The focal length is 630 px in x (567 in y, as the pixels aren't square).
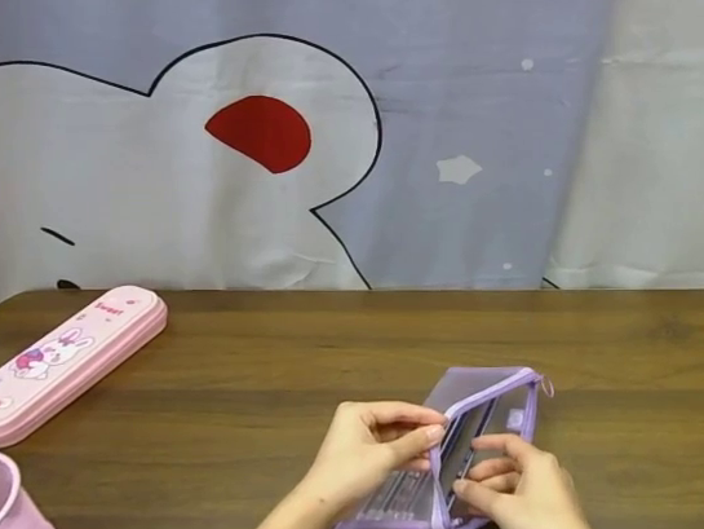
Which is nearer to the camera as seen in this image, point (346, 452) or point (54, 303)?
point (346, 452)

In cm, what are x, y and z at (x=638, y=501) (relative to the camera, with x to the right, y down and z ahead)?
(24.5, 22.4, 53.2)

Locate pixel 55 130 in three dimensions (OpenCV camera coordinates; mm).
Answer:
(-300, -152, 668)

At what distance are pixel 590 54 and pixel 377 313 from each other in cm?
39.5

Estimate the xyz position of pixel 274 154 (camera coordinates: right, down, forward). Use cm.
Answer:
(-8.0, -12.8, 66.9)

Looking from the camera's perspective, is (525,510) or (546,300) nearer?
(525,510)

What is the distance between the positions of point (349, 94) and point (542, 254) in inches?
12.30

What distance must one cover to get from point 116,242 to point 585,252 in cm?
55.3

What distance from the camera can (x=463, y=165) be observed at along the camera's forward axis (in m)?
0.664

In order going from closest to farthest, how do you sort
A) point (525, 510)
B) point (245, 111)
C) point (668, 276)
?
point (525, 510) → point (245, 111) → point (668, 276)

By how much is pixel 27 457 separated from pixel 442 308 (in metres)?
0.453

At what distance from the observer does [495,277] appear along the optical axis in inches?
30.24

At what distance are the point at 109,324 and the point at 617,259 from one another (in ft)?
1.896

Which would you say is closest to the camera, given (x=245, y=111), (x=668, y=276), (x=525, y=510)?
(x=525, y=510)

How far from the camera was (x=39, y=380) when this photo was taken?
64.1 centimetres

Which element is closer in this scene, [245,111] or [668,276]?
[245,111]

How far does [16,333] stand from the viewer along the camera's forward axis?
762mm

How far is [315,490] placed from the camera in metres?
0.440

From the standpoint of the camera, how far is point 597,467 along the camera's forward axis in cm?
56.3

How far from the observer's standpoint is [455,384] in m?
0.608

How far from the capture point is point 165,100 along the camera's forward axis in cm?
63.1

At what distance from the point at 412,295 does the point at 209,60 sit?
379 millimetres

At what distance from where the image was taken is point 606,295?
76.1 cm
